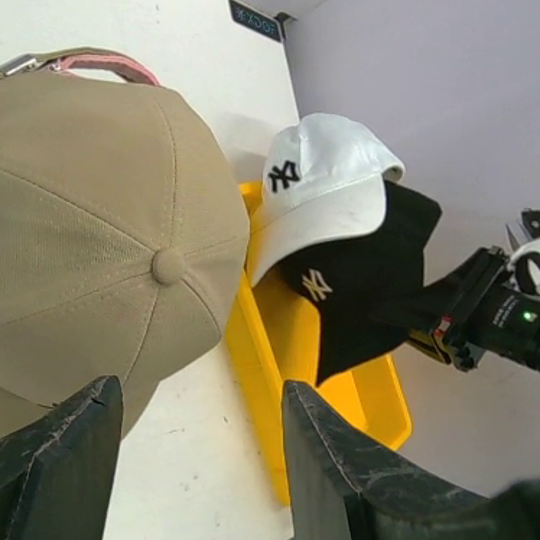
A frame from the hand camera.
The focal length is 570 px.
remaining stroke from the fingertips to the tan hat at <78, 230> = 0.10 m
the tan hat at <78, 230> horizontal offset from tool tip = Left by 0.06 m
